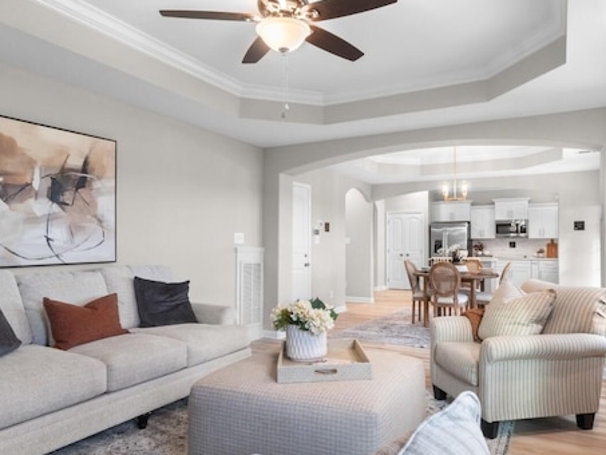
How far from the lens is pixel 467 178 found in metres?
8.79

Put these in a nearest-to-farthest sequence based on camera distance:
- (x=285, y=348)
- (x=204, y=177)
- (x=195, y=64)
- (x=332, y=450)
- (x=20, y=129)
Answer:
1. (x=332, y=450)
2. (x=285, y=348)
3. (x=20, y=129)
4. (x=195, y=64)
5. (x=204, y=177)

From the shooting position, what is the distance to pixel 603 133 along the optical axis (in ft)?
13.0

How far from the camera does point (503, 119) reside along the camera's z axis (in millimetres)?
4468

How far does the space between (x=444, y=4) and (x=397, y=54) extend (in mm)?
772

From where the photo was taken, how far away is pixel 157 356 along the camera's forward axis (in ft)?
9.69

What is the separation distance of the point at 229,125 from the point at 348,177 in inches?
153

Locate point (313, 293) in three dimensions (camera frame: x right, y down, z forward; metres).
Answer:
(0.18, 1.07, 7.26)

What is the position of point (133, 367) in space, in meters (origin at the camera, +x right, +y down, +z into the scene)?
(-1.03, 0.85, 2.79)

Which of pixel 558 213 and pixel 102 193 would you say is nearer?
pixel 102 193

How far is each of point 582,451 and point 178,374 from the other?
2570 millimetres

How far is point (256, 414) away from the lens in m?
2.09

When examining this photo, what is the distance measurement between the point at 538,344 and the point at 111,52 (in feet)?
11.4

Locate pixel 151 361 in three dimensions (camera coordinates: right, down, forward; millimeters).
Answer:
(-955, 858, 2909)

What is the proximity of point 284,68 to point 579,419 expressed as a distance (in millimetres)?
3517

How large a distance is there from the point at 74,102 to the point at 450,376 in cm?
358

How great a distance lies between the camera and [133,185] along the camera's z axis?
4.27 m

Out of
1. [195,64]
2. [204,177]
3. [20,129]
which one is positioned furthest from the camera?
[204,177]

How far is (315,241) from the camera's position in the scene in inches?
285

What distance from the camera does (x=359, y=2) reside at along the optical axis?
7.74ft

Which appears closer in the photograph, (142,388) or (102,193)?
(142,388)

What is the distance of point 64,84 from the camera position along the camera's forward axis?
3.75 m

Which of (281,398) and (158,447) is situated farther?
(158,447)
